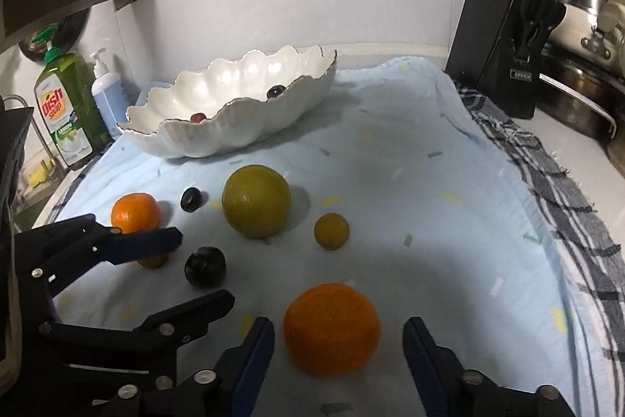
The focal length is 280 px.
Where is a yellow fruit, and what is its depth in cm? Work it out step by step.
Location: (257, 197)
Edge pixels: (243, 234), (268, 168)
Size in pixels = sqrt((268 - 243)**2 + (234 - 168)**2) = 71 px
True size ~ 4.6 cm
Depth = focal length * true size / size in pixels = 280 * 4.6 / 71 = 18.1 cm
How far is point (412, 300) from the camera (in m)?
0.15
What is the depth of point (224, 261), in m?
0.17
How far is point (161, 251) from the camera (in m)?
0.16
